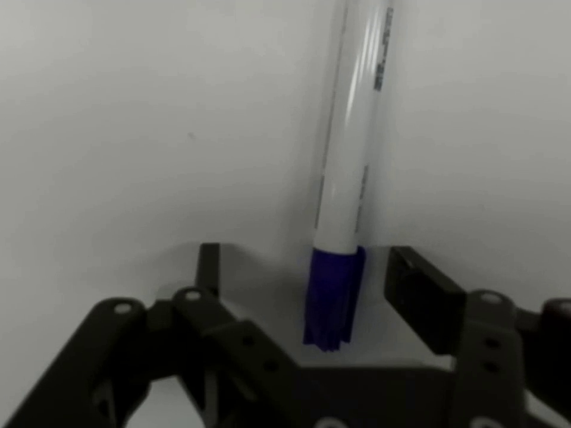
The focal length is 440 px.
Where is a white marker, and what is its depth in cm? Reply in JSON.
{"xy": [343, 179], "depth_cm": 15.7}
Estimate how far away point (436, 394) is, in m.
0.088
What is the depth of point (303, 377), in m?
0.082
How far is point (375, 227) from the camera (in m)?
0.165
